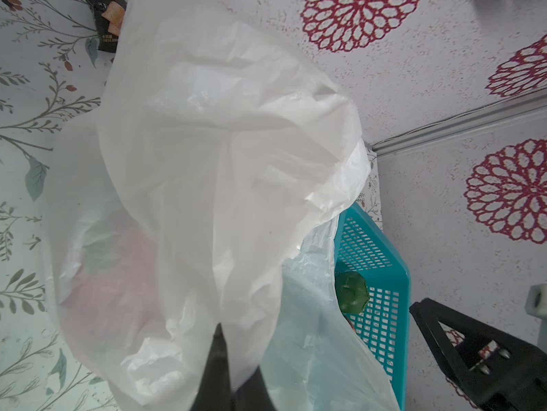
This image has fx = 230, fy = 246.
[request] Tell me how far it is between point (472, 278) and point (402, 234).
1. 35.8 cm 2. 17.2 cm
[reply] 2
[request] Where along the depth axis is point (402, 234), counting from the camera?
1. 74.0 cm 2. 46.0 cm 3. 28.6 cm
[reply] 1
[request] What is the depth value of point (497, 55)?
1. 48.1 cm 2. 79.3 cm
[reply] 1
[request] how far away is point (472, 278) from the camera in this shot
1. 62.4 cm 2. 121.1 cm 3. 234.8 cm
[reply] 1
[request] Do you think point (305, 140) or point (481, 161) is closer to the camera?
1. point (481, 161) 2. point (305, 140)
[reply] 2
